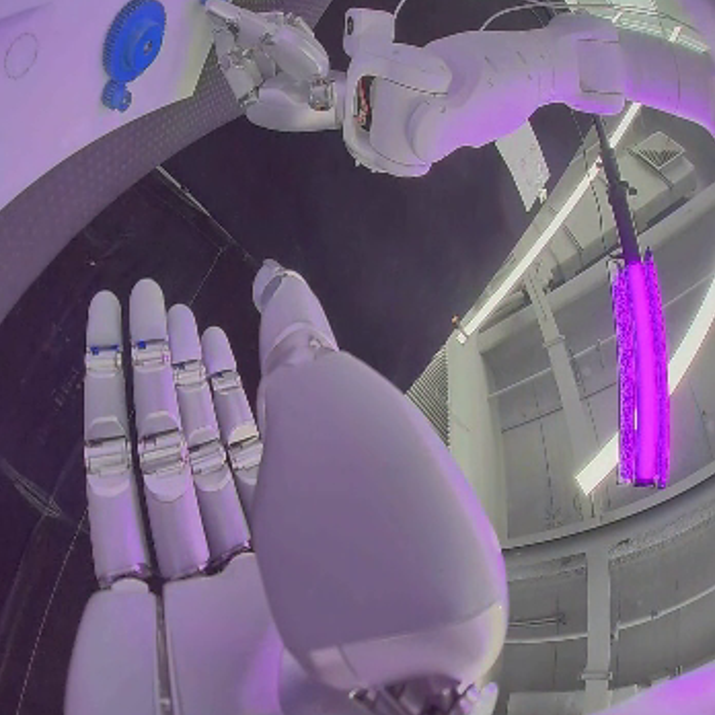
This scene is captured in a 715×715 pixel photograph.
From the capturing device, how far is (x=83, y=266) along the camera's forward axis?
0.48m

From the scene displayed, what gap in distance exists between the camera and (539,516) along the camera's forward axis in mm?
2225

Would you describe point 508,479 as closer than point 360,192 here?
No

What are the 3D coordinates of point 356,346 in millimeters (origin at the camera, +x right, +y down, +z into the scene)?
(-4, -39, 1207)

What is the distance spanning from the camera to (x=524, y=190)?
1.06 metres

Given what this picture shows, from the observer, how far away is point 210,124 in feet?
1.25

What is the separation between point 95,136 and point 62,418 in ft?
2.00

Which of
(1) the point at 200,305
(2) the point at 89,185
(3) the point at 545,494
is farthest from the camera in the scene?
(3) the point at 545,494

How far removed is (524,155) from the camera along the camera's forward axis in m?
1.00

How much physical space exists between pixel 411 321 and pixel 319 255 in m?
0.47

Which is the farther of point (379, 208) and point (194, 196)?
point (379, 208)

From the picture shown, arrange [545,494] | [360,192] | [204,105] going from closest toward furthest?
[204,105], [360,192], [545,494]

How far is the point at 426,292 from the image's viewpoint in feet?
3.92

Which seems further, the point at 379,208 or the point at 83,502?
the point at 379,208

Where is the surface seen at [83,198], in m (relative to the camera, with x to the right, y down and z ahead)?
(-0.268, -0.141, 0.172)

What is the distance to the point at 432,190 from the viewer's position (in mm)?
1012

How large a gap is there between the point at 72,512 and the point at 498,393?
3200mm

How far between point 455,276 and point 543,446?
84.72 inches

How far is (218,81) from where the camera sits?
30.4 centimetres

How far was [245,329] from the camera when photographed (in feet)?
2.76

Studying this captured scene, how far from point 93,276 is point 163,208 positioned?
291 millimetres

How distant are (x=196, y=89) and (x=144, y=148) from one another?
98 millimetres

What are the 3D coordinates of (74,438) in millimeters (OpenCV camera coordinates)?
(-672, 148, 421)
